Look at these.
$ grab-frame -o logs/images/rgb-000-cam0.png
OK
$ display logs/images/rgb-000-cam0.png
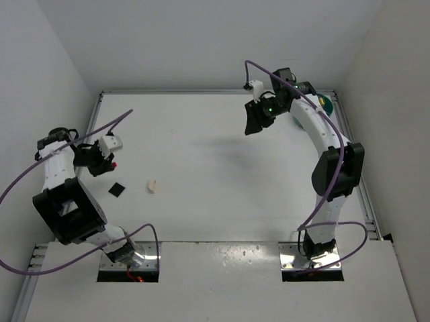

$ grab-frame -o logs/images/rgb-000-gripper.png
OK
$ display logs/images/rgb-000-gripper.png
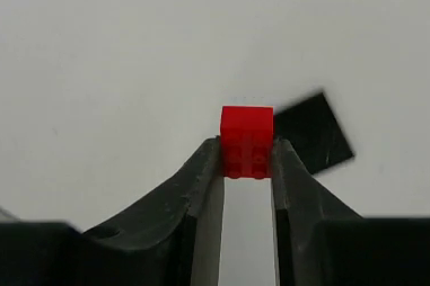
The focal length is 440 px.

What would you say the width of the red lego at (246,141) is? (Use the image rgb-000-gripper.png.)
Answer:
1.6 centimeters.
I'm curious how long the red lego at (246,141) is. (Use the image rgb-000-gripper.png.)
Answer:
2.3 centimeters.
